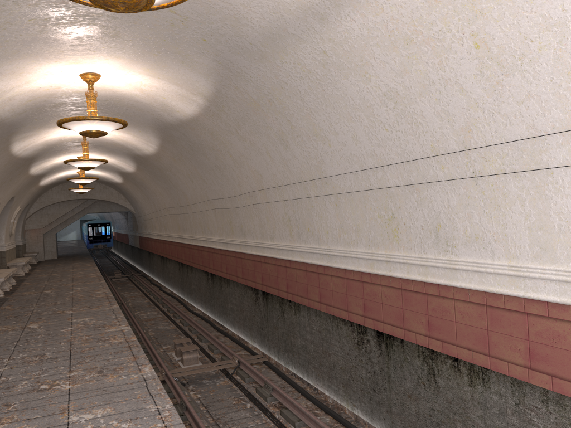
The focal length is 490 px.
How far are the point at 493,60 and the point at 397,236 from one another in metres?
2.30

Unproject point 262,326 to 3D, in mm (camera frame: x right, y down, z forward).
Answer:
(-460, 2232, 9825)

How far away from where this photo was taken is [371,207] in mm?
5688

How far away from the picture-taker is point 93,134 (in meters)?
7.39

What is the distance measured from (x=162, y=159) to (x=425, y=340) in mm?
9634

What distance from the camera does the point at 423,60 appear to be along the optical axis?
13.0 feet

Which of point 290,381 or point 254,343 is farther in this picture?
point 254,343

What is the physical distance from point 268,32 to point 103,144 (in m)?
10.1

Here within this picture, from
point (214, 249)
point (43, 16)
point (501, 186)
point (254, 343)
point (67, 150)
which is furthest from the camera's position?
point (67, 150)

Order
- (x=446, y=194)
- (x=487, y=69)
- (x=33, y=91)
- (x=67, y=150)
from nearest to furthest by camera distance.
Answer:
(x=487, y=69) < (x=446, y=194) < (x=33, y=91) < (x=67, y=150)

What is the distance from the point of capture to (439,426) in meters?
5.06

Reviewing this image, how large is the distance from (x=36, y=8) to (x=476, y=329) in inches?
206

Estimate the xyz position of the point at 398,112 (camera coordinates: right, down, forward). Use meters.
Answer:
(1.05, -0.95, 4.60)

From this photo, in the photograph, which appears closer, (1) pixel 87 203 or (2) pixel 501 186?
(2) pixel 501 186

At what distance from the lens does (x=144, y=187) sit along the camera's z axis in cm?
1890

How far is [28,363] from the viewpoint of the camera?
6403mm

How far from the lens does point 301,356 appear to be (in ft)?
26.7

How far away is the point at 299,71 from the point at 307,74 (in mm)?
109

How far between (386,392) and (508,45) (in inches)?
165

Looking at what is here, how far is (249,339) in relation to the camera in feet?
34.8

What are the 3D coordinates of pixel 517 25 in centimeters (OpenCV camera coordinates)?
(148, -121, 316)

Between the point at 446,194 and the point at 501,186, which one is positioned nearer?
the point at 501,186

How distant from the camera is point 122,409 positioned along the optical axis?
4.62 metres
